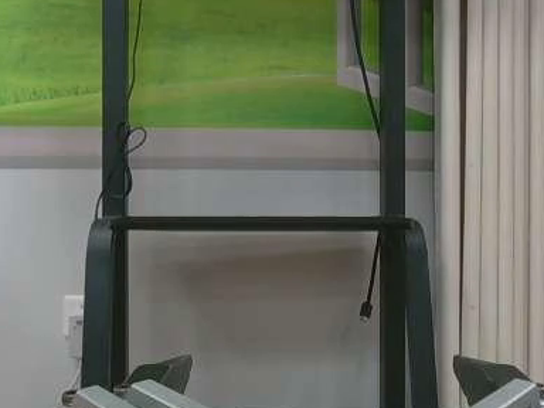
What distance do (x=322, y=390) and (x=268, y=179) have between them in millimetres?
460

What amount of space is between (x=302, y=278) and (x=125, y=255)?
1.191ft

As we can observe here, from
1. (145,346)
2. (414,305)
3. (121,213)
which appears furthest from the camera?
(145,346)

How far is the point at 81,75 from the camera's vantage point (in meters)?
1.148

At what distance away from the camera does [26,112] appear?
1.139 metres

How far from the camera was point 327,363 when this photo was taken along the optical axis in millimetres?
1150

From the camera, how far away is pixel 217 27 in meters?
1.167

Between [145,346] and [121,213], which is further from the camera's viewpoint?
[145,346]

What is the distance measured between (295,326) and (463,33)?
0.673 metres

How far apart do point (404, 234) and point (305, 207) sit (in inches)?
10.92

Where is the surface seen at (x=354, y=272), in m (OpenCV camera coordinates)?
(0.176, 0.147, 1.161)

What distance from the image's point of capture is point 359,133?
3.846 ft

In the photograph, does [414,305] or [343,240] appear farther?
[343,240]

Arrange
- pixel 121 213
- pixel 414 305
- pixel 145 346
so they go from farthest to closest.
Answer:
pixel 145 346 → pixel 121 213 → pixel 414 305

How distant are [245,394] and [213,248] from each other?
31.3 centimetres

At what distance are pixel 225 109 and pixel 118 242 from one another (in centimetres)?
36.7

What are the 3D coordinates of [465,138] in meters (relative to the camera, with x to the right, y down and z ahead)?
(0.368, -0.124, 1.044)

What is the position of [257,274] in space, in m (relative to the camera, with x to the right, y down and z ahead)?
(-0.030, 0.147, 1.149)

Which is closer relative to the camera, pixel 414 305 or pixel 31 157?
pixel 414 305

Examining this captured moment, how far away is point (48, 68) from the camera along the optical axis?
3.757ft

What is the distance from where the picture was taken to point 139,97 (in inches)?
45.36

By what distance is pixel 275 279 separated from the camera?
1.150 m

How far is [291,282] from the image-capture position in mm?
1152
